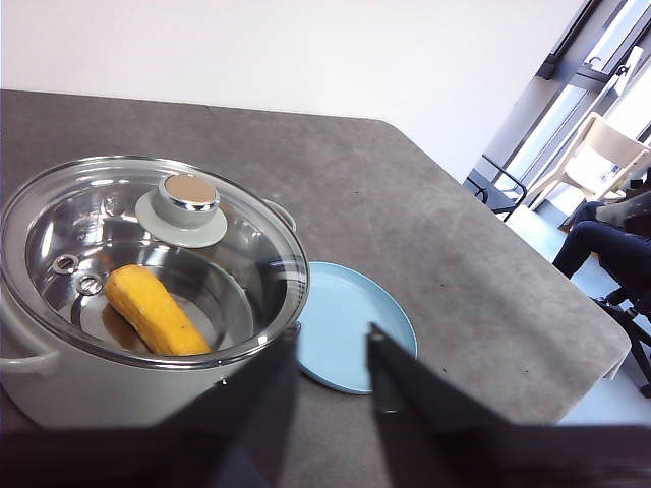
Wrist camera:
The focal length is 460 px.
Relative to the jaws and in their own frame, the steamer at column 123, row 356 is 13 centimeters left, 10 centimeters down and 13 centimeters forward.
The forward offset of the yellow corn at column 156, row 310 from the gripper's fingertips along the approach axis is 23 centimeters.
The yellow corn at column 156, row 310 lies to the gripper's left.
